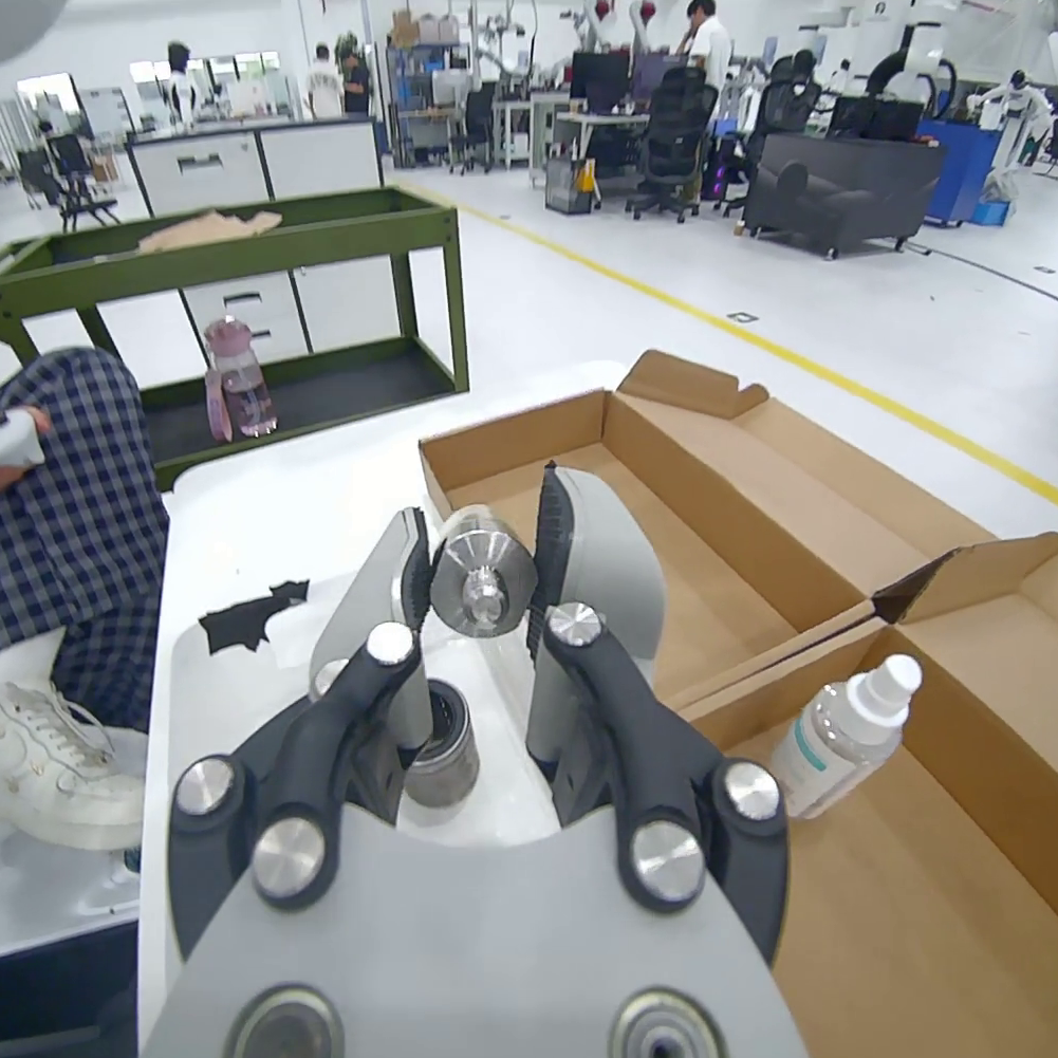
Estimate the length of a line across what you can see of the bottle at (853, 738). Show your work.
Physical size ~ 4.1 cm
Edge pixels: (817, 694), (877, 768)
Apparent size = sqrt((877 - 817)**2 + (768 - 694)**2) = 95 px
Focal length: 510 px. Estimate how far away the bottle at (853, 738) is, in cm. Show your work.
Depth = focal length * physical size / apparent size = 510 * 4.1 / 95 = 22.0 cm
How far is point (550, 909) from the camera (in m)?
0.054
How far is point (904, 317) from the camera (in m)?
2.517
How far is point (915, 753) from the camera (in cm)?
29.7
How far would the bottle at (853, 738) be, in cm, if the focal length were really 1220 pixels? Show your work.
Depth = focal length * physical size / apparent size = 1220 * 4.1 / 95 = 52.7 cm
